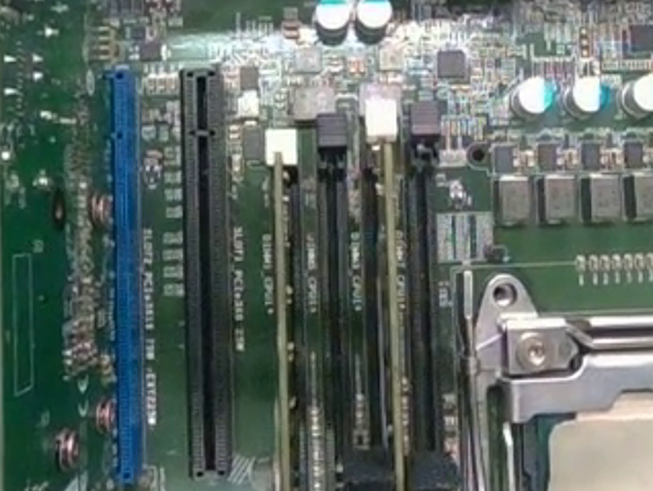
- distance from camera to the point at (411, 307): 0.186m.
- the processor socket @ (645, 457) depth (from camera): 0.183m.
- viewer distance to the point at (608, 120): 0.187m.
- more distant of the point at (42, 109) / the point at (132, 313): The point at (132, 313).
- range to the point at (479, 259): 0.188m.
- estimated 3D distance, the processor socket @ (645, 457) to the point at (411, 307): 0.061m.
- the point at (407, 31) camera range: 0.187m.
